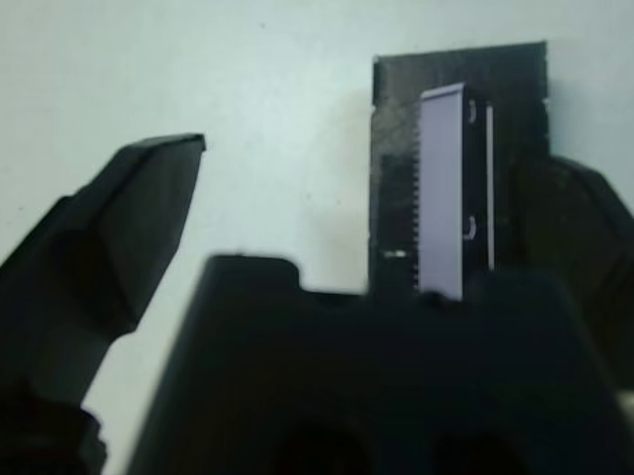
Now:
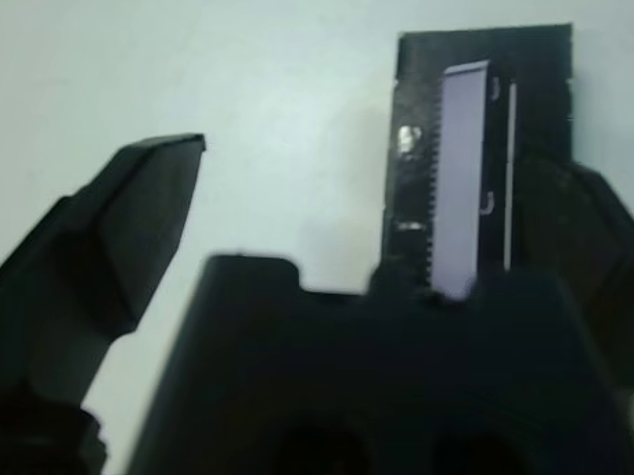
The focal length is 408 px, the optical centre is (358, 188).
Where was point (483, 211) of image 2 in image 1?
[466, 236]
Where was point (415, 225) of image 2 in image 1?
[401, 252]
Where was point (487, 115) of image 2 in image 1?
[466, 139]
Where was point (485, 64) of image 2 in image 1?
[460, 87]
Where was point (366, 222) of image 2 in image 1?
[353, 243]
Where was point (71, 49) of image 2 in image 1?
[46, 77]
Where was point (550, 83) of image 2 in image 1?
[526, 104]
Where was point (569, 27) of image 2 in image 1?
[544, 44]
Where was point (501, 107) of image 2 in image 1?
[479, 129]
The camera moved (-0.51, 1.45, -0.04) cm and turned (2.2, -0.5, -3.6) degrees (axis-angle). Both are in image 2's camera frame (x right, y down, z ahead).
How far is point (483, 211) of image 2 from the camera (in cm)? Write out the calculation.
In image 1: (466, 236)
Lens distortion: small
Without the rotation = (466, 236) rotated by (-2.2, 0.5, 3.6) degrees = (467, 259)
Parallax in y = 259 - 211 = 48 px
Pixels from centre = 259 - 188 = 71 px
Depth = (focal length × move down - pixels from centre × move ahead) / parallax = (408 × 1.45 - 71 × (-0.04)) / 48 = (591.6 - (-2.84)) / 48 = 594.44 / 48 = 12.4 cm
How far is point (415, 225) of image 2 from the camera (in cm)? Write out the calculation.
In image 1: (401, 252)
Lens distortion: small
Without the rotation = (401, 252) rotated by (-2.2, 0.5, 3.6) degrees = (400, 271)
Parallax in y = 271 - 225 = 46 px
Pixels from centre = 271 - 188 = 83 px
Depth = (focal length × move down - pixels from centre × move ahead) / parallax = (408 × 1.45 - 83 × (-0.04)) / 46 = (591.6 - (-3.32)) / 46 = 594.92 / 46 = 12.9 cm
